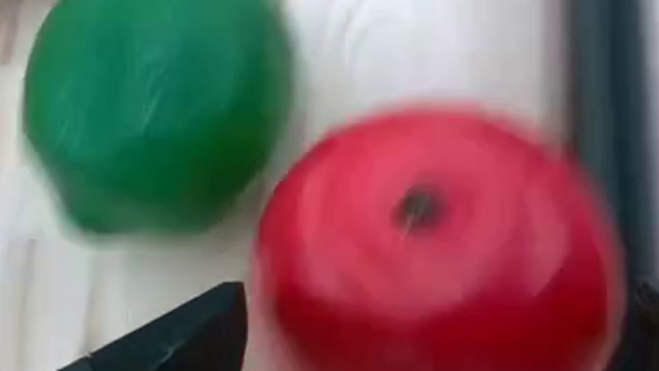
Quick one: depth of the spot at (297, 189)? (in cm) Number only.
11.5
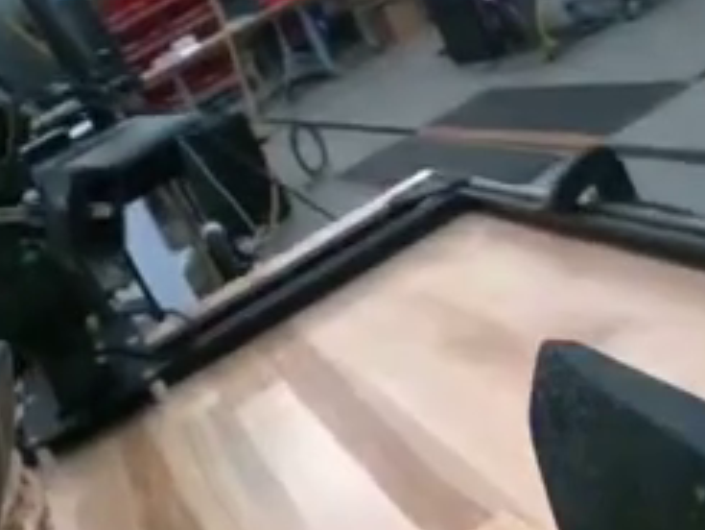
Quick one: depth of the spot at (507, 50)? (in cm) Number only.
496.0
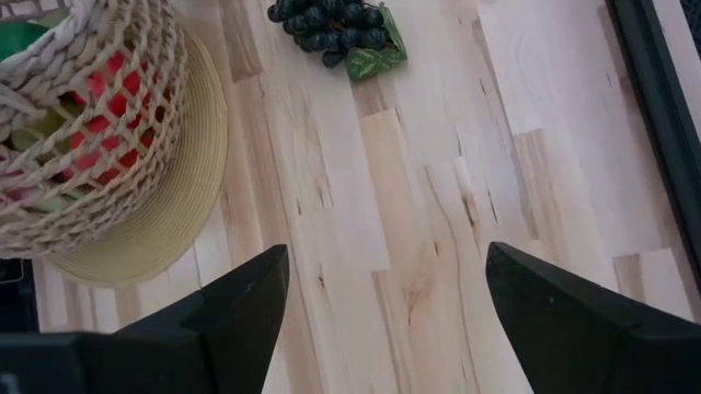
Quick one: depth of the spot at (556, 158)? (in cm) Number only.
29.8
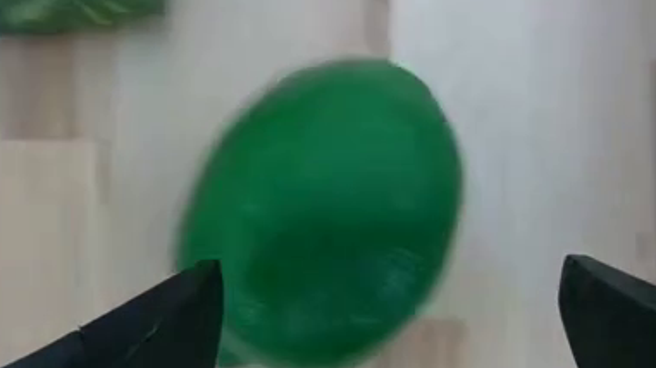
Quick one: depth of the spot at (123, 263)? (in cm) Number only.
17.8
